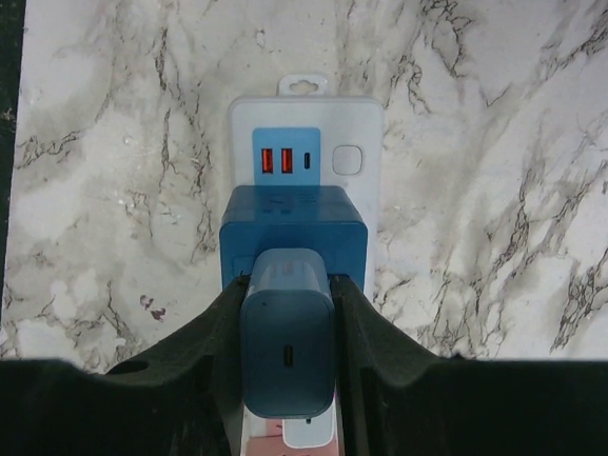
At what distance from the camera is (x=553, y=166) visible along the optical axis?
0.837ft

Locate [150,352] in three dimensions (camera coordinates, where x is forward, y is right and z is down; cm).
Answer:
(8.3, -3.1, 2.5)

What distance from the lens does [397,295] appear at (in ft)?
0.910

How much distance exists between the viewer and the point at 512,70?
0.234 m

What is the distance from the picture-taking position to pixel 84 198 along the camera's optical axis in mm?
241

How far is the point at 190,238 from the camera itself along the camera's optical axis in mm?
254

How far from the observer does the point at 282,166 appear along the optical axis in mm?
213

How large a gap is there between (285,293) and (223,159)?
5.52 inches

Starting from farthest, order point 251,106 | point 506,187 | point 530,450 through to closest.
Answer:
point 506,187
point 251,106
point 530,450

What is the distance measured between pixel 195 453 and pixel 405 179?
207mm

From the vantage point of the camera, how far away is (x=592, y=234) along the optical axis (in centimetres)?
27.3

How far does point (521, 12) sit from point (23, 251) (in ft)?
1.043

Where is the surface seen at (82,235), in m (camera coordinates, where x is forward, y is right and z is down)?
(0.248, -0.132, 0.004)

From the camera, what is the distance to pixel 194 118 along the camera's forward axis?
0.758ft

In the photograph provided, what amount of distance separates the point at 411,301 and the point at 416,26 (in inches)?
6.70

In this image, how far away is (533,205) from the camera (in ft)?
0.862

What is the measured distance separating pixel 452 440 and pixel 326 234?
12.5 cm

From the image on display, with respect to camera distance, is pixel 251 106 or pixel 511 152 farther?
pixel 511 152

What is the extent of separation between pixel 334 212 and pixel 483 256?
5.77 inches

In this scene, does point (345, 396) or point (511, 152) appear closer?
point (345, 396)

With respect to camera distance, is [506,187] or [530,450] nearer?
[530,450]

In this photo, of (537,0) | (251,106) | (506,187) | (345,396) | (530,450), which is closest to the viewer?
(530,450)

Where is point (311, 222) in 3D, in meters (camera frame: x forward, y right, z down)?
(0.163, 0.003, -0.002)
